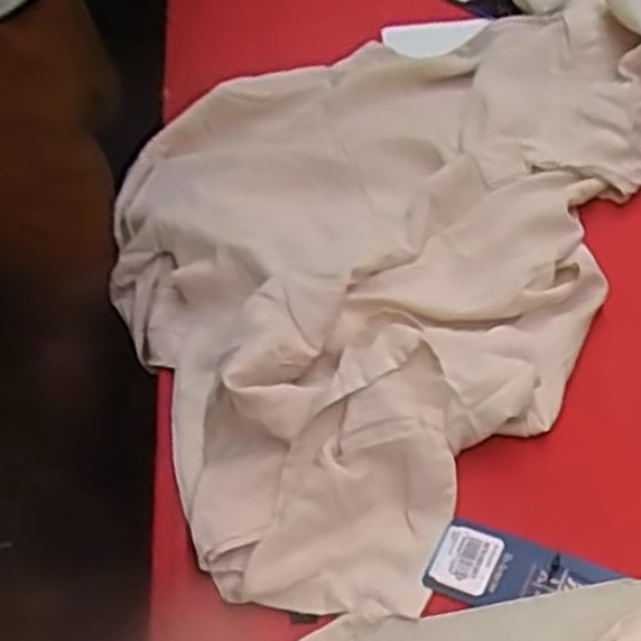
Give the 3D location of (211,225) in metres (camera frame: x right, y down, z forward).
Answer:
(-0.067, -0.057, 0.617)

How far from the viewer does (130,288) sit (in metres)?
0.665

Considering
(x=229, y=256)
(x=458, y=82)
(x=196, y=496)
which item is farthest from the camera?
(x=458, y=82)

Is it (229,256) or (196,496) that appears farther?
(229,256)

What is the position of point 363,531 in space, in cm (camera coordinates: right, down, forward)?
(2.3, 11.7, 48.1)

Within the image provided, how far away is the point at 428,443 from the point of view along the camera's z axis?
0.480 metres

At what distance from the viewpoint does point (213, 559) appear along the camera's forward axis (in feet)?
1.581

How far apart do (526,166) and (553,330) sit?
0.450 ft

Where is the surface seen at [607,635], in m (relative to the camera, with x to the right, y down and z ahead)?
(0.140, 0.155, 0.400)

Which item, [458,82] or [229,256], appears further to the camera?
[458,82]

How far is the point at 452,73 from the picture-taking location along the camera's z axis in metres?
0.719

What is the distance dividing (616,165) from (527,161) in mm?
61

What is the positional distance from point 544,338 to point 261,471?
186mm

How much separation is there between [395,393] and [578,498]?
0.395 feet

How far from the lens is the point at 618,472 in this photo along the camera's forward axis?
48.2 centimetres

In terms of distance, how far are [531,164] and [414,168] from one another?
86mm

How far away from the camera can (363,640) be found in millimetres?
438

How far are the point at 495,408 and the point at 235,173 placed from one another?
0.305 metres

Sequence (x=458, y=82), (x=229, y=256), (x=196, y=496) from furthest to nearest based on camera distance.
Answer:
(x=458, y=82) → (x=229, y=256) → (x=196, y=496)

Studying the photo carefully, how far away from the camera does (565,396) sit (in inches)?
20.09

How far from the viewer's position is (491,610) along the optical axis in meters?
0.434

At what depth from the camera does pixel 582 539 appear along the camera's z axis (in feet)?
1.518
